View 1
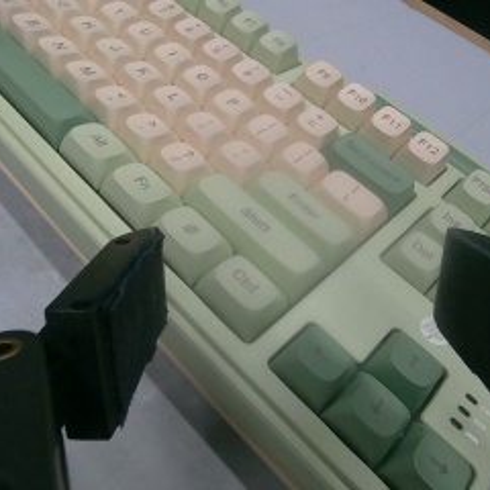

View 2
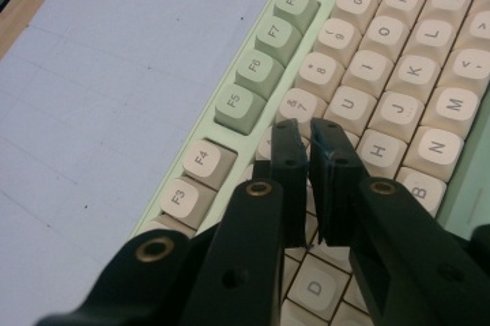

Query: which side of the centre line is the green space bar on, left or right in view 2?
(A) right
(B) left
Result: A
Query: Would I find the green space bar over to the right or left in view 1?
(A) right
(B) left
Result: B
